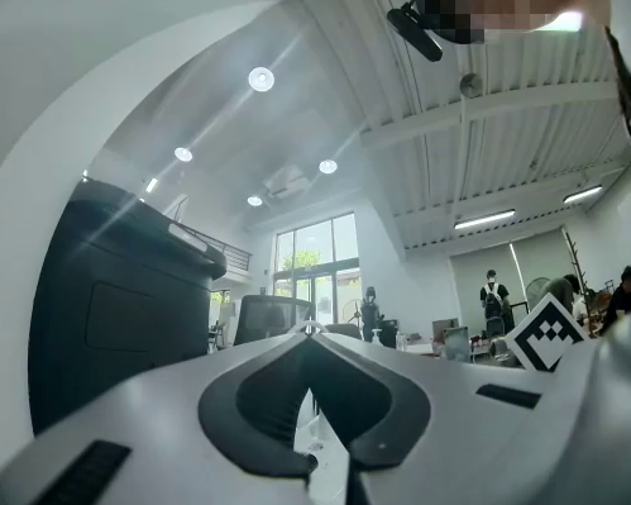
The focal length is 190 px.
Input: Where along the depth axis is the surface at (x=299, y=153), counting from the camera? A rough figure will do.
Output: 445 centimeters
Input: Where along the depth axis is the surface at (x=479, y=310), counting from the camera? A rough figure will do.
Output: 371 centimeters
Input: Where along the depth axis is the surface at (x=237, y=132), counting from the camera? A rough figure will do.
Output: 389 centimeters
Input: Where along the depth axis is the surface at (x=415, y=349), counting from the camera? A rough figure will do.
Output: 191 centimeters
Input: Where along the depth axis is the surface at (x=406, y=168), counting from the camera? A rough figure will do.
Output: 220 centimeters
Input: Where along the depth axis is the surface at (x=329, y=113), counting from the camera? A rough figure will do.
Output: 135 centimeters
